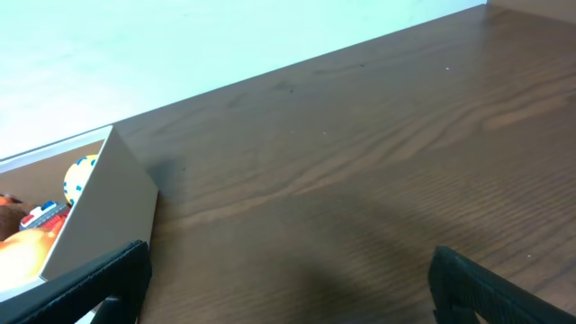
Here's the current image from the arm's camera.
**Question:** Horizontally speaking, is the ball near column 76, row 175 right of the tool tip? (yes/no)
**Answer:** no

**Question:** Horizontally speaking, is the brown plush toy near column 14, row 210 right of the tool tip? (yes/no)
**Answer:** no

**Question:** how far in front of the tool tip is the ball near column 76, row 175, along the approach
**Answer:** 180 mm

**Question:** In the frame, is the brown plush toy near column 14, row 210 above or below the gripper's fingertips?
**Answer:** above

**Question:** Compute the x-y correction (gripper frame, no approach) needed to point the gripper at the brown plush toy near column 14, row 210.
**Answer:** left by 289 mm, then down by 105 mm

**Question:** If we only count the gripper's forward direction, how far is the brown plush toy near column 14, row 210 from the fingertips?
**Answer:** 184 mm

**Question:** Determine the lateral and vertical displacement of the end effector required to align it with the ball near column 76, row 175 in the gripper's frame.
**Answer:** left by 207 mm, then down by 61 mm

